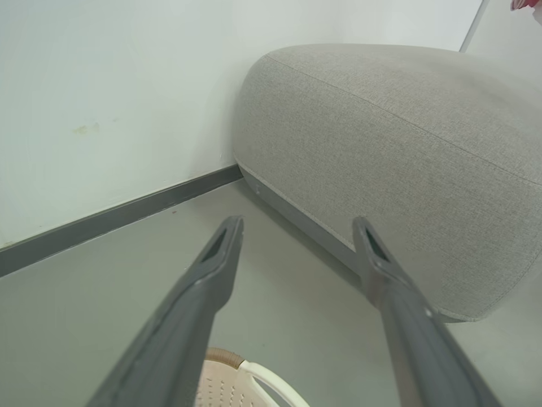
### What depth does the camera see the spot at (531, 394) at (mm)?
382

### How far does the spot at (42, 268) lie from the point of view of this shot (mm)?
445

### What's the z-distance of the spot at (291, 164) from the camera (mm)?
462

### Determine whether the spot at (166, 98) is positioned at a distance of less than 1000mm from the camera. (Y/N)
Y

### Looking at this photo, what's the depth of the spot at (258, 112) (mm)?
479

### How far is the spot at (14, 235) from where the picture was taken (mm)?
411

